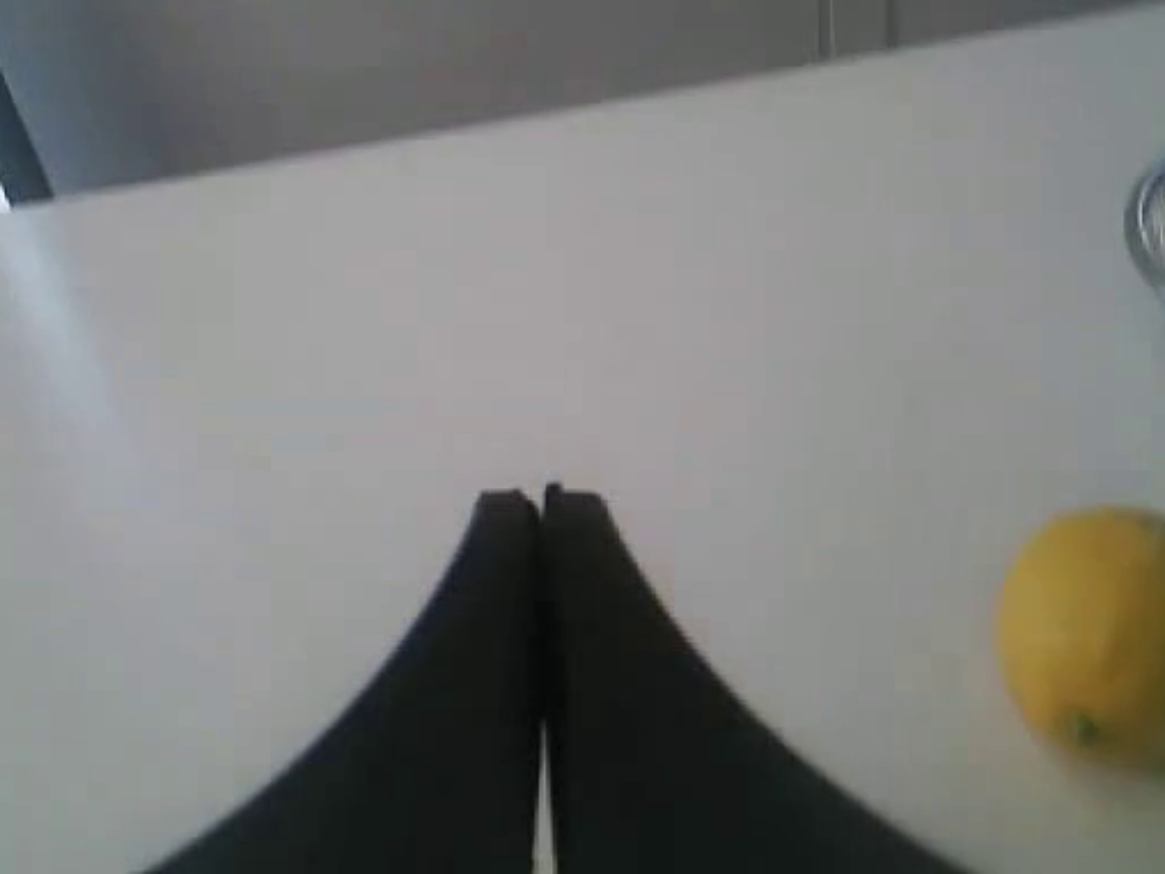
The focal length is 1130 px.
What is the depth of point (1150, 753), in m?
0.266
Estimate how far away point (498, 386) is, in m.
0.483
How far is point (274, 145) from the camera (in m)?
1.041
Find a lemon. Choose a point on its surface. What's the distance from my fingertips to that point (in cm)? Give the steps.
Where the fingertips would meet: pixel (539, 573), depth ≈ 12.0 cm
Lemon: pixel (1124, 634), depth ≈ 26.2 cm
Forward = object depth − fingertip depth = 26.2 − 12.0 = 14.2 cm
Right of the fingertips ≈ 13.6 cm
Down from the fingertips ≈ 5.1 cm
Total distance = √(forward² + right² + down²) = √(14.2² + 13.6² + 5.1²) = 20.3 cm
